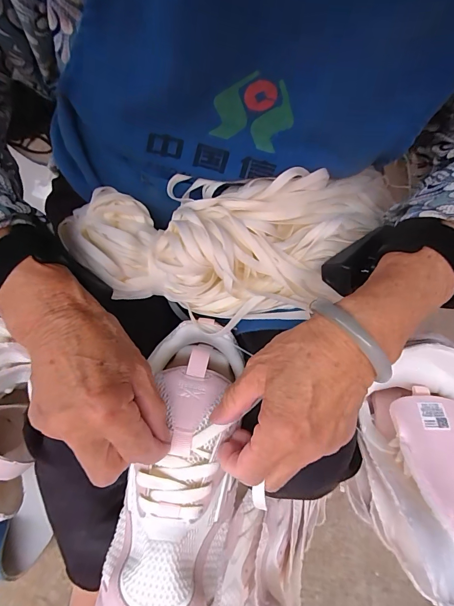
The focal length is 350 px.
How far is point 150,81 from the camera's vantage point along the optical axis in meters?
0.249

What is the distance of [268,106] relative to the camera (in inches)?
10.87

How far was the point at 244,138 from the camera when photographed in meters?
0.301

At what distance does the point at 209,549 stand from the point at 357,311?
213 mm

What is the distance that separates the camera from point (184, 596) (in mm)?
229

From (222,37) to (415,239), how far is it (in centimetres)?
18.7

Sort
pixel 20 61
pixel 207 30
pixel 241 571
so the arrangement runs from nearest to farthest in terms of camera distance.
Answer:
pixel 207 30
pixel 20 61
pixel 241 571

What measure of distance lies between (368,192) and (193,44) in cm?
20.0

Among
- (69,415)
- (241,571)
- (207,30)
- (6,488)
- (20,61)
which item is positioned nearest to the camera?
(69,415)

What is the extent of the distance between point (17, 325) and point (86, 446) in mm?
90

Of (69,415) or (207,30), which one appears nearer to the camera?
(69,415)

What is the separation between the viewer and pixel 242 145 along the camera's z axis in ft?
0.992

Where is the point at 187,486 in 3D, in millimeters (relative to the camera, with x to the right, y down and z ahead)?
(-29, 132, 252)

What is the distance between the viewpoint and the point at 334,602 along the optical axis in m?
0.608

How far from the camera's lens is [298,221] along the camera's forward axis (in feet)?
1.032

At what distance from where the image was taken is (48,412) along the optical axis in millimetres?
210

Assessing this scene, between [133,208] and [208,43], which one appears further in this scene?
[133,208]

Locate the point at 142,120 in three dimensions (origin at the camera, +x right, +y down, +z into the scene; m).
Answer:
(-0.068, -0.146, 0.282)

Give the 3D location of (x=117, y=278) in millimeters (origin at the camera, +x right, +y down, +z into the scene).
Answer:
(-94, -21, 301)

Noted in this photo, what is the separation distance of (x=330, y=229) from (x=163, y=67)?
0.557 feet

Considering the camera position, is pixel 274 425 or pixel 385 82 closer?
pixel 274 425

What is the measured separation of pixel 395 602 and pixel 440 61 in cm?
82.1

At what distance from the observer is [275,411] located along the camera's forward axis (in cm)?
20.6
